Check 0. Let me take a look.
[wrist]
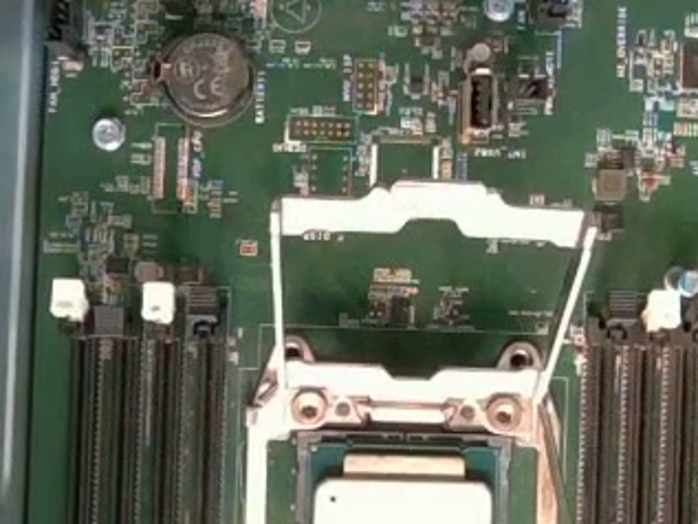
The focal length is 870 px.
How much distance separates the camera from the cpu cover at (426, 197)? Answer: Roughly 6.2 inches
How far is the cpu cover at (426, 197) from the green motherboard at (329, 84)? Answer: Roughly 2.7 inches
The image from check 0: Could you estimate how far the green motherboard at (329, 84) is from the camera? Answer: Roughly 8.5 inches
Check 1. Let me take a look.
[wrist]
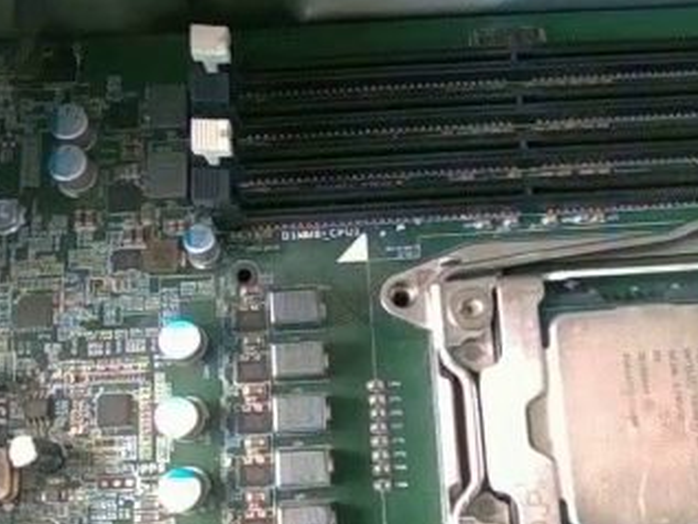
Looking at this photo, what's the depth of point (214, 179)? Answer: Roughly 6.5 inches
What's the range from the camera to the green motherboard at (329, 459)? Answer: Roughly 6.5 inches
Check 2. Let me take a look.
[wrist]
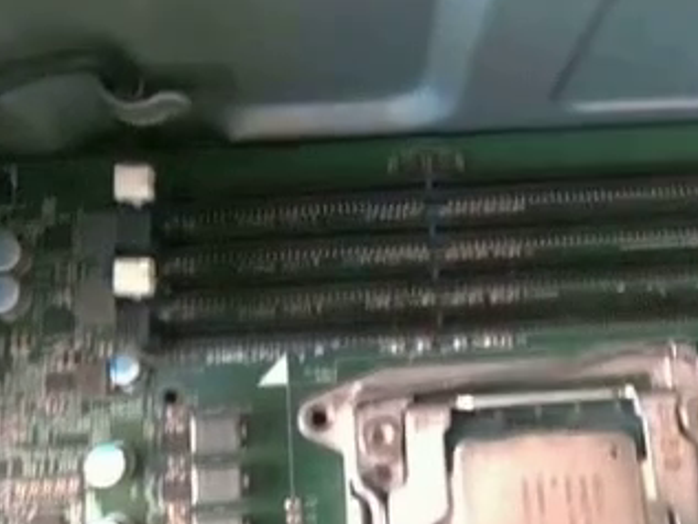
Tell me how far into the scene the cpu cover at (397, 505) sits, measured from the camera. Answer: Roughly 7.1 inches
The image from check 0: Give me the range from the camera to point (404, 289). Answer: Roughly 8.4 inches
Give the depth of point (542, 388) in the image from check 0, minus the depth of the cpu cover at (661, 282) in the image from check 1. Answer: 1.1 inches
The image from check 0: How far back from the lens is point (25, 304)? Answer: Roughly 8.3 inches
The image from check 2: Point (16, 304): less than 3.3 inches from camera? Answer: No
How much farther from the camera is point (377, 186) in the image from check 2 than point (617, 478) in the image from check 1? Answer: 1.5 inches
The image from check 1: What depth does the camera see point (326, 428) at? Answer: Roughly 6.5 inches
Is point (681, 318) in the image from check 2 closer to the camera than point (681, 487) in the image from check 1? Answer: No
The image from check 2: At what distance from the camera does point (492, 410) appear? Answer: Roughly 7.3 inches
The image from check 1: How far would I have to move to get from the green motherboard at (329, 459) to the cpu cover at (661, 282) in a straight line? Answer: Roughly 3.0 inches
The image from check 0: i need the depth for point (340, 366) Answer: Roughly 8.0 inches
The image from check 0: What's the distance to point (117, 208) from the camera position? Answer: Roughly 8.4 inches
